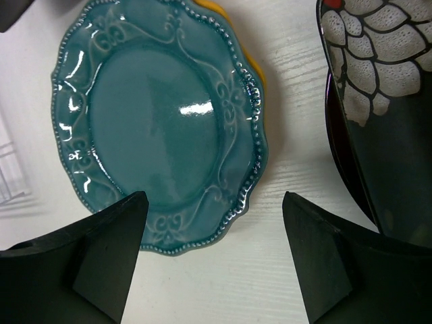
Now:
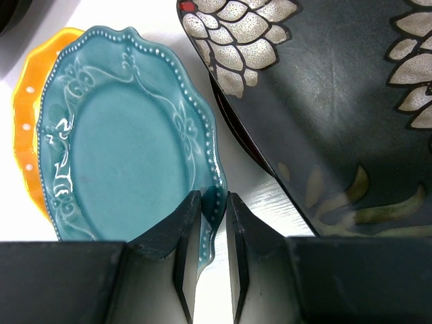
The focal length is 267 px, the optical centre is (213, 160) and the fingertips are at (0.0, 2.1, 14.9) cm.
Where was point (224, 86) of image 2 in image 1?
[348, 110]
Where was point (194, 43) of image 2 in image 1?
[326, 50]
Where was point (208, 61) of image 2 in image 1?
[339, 75]
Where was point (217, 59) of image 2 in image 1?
[348, 74]
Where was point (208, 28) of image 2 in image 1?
[348, 34]
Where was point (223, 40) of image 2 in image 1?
[361, 53]
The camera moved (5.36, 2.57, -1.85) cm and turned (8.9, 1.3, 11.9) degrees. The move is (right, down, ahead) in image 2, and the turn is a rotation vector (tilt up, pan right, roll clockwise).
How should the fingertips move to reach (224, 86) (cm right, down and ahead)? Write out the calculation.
Match in image 1: (348, 110)
Lens distortion: small
With the camera's turn undone = (348, 110) rotated by (-8.9, -1.3, -11.9) degrees = (329, 127)
Disparity in x = 329 - 224 = 105 px
Pixels from centre = 329 - 213 = 116 px
Depth = (focal length * move right - pixels from centre * move ahead) / disparity = (267 * 5.36 - 116 * (-1.85)) / 105 = (1431.12 - (-214.6)) / 105 = 1645.72 / 105 = 15.7 cm
Right of the camera = (x - centre x) * depth / focal length = (224 - 213) * 15.7 / 267 = 0.6 cm
Down from the camera = (y - centre y) * depth / focal length = (86 - 160) * 15.7 / 267 = -4.4 cm
Offset = (right, down, depth) - fingertips = (0.6, -4.4, 15.7) - (0.0, 2.1, 14.9) = (0.6, -6.5, 0.8) cm
Is that point where the fingertips would close? no
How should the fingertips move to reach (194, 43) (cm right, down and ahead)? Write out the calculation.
Match in image 1: (326, 50)
Lens distortion: small
With the camera's turn undone = (326, 50) rotated by (-8.9, -1.3, -11.9) degrees = (294, 78)
Disparity in x = 294 - 194 = 100 px
Pixels from centre = 294 - 213 = 81 px
Depth = (focal length * move right - pixels from centre * move ahead) / disparity = (267 * 5.36 - 81 * (-1.85)) / 100 = (1431.12 - (-149.85)) / 100 = 1580.97 / 100 = 15.8 cm
Right of the camera = (x - centre x) * depth / focal length = (194 - 213) * 15.8 / 267 = -1.1 cm
Down from the camera = (y - centre y) * depth / focal length = (43 - 160) * 15.8 / 267 = -6.9 cm
Offset = (right, down, depth) - fingertips = (-1.1, -6.9, 15.8) - (0.0, 2.1, 14.9) = (-1.1, -9.0, 0.9) cm
Is that point where the fingertips would close? no
